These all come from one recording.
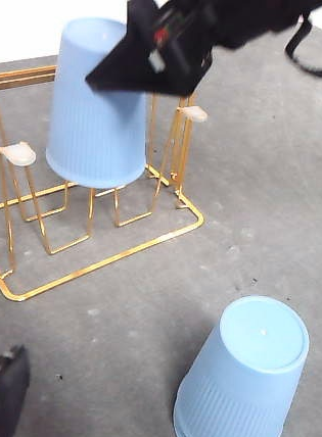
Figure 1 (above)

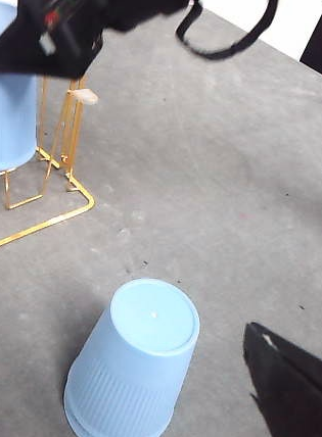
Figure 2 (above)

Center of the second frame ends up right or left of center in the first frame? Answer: right
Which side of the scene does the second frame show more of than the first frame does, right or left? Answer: right
